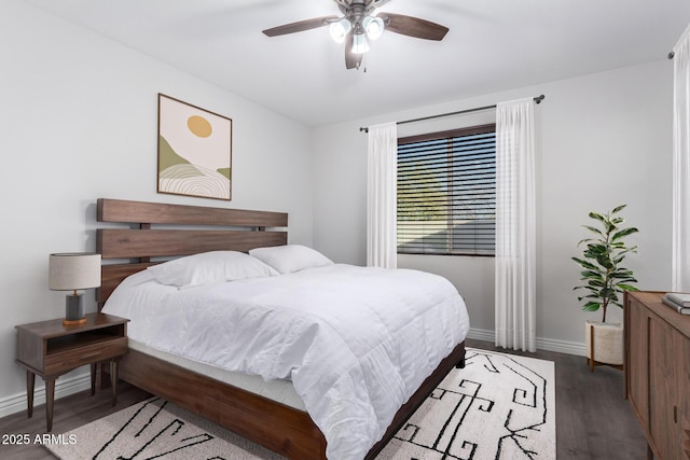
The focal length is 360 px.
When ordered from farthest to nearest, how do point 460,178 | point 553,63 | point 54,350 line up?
point 460,178 → point 553,63 → point 54,350

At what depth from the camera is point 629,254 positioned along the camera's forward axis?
3.14 metres

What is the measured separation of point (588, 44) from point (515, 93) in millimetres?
869

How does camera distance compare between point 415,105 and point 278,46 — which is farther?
point 415,105

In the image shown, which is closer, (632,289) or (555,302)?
(632,289)

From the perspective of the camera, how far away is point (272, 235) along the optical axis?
4.14 metres

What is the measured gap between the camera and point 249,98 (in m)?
3.95

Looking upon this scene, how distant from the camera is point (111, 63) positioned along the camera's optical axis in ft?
9.02

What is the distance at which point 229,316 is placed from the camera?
1.88 m

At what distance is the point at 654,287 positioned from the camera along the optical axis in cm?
305

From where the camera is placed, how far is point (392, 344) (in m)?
1.80

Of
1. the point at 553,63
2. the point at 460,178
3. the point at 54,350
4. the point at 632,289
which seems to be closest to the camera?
the point at 54,350

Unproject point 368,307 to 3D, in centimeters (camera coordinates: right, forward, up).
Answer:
(12, 187, -41)

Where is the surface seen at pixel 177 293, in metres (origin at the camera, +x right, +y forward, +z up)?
(-1.05, 2.24, -0.40)

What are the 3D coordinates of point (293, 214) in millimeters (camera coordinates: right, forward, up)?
(-669, 4652, 197)

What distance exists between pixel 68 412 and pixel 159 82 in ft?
8.43

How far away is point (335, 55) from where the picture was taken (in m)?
3.00

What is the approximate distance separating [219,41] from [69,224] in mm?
1747

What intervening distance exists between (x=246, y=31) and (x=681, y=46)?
124 inches

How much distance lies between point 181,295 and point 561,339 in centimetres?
337

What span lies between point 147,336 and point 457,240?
3124mm

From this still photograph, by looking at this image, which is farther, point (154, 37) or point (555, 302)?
point (555, 302)

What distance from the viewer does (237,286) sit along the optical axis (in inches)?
89.6
